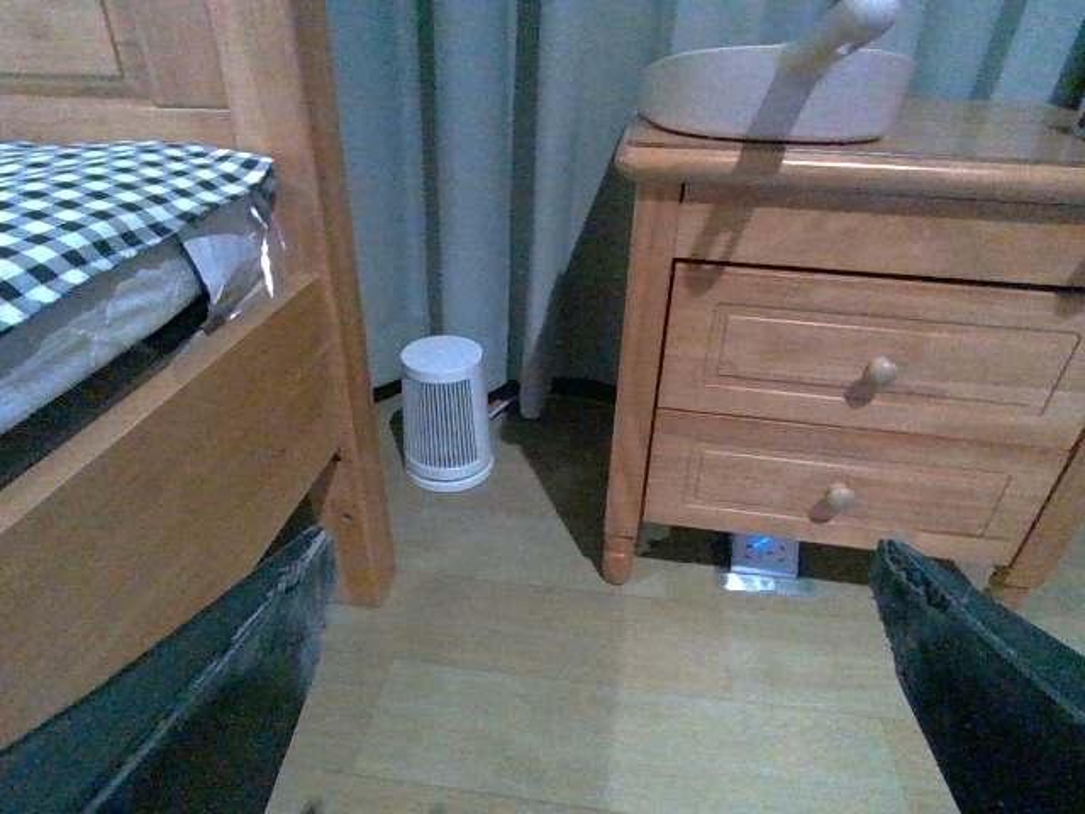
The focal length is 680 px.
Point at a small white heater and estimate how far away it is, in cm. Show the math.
Position in the image: (446, 419)
Edges: (437, 336), (452, 491)
Apparent size = √((452 - 437)² + (491 - 336)²) = 156 px
Actual size ≈ 21.8 cm
Depth = focal length × actual size / apparent size = 680 × 21.8 / 156 = 95.0 cm
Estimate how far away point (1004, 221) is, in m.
0.498
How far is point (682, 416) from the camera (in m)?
0.647
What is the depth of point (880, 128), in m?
0.527
